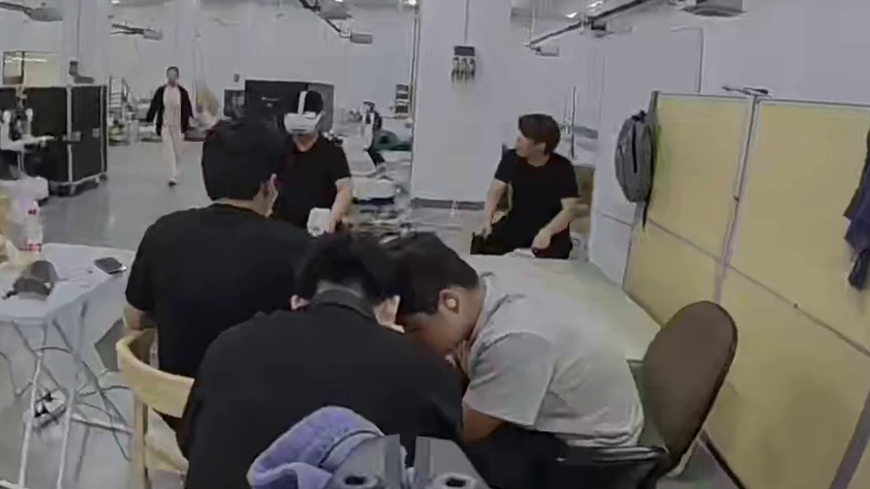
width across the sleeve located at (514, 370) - 6.7 inches
